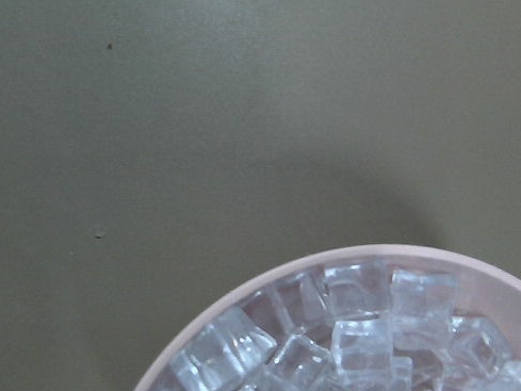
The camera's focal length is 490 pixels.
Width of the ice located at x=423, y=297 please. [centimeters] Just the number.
2.6
